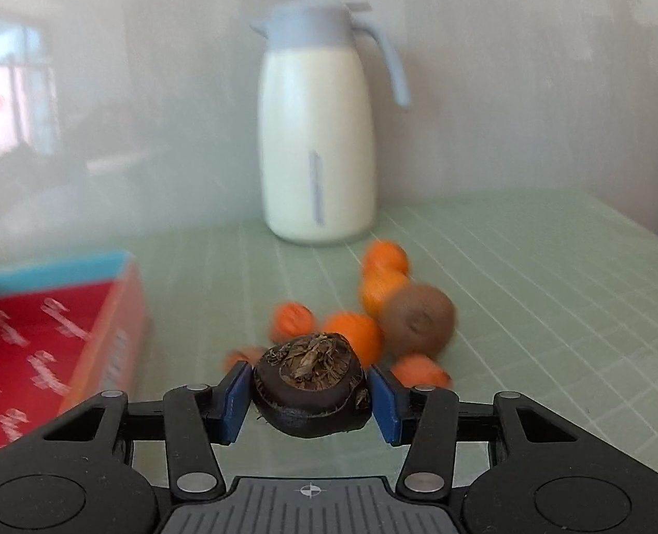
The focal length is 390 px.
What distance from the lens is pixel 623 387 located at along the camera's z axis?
0.645 ft

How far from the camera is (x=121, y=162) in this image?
1.491 ft

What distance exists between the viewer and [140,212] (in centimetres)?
48.6

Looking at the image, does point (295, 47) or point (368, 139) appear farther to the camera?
point (368, 139)

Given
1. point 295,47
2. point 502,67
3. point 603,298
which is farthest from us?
point 502,67

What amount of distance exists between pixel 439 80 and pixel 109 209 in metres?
0.50

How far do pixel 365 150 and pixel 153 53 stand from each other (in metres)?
0.30

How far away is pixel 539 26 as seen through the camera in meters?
0.48

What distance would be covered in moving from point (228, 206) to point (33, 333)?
0.31 m

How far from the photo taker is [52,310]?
278 mm

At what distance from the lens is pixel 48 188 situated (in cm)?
43.8

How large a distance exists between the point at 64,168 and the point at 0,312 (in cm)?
25.8

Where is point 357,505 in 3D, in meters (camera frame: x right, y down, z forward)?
(0.005, 0.039, 0.055)

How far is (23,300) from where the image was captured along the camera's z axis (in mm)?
266

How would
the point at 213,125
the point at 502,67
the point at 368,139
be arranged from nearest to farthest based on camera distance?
the point at 368,139 < the point at 213,125 < the point at 502,67

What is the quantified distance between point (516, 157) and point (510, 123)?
5.9 cm

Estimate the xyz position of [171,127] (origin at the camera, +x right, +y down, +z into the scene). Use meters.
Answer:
(-0.203, -0.184, 0.454)

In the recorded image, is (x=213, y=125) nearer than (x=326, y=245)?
No

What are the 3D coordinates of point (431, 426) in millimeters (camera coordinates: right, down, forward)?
(24, 36, 80)

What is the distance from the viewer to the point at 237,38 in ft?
1.39

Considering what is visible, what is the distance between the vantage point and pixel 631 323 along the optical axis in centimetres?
25.5

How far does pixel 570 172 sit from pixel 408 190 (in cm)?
34.0

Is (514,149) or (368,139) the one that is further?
(514,149)
